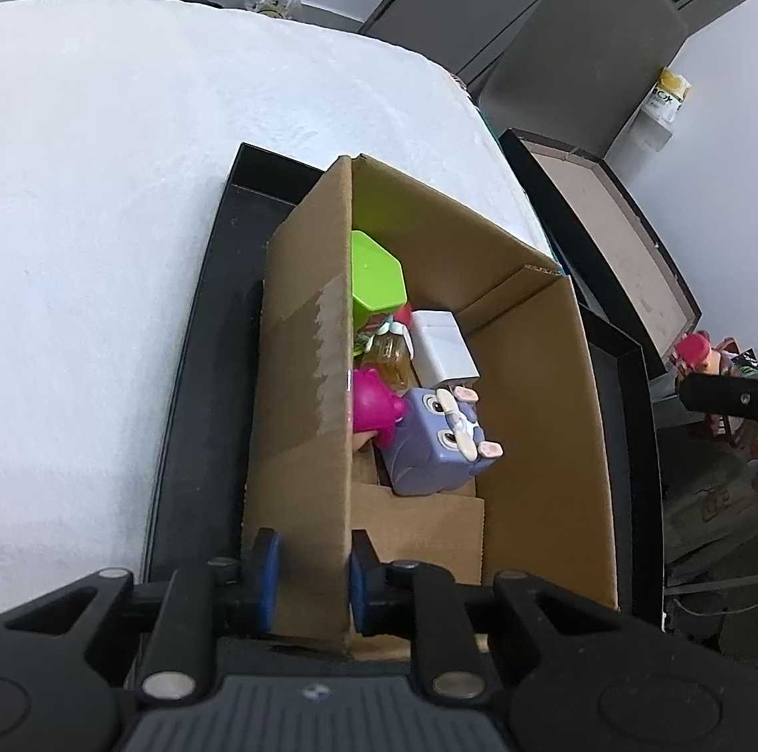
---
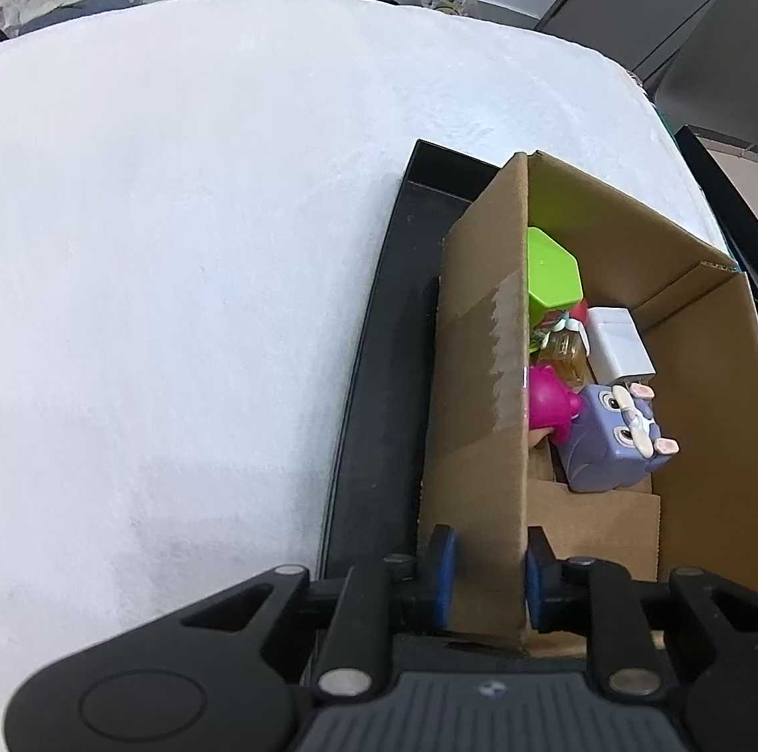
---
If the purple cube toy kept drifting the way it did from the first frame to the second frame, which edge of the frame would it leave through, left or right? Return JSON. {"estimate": "right"}
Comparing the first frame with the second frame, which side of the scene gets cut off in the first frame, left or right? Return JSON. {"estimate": "left"}
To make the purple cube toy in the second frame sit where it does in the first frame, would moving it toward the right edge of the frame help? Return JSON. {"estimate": "no"}
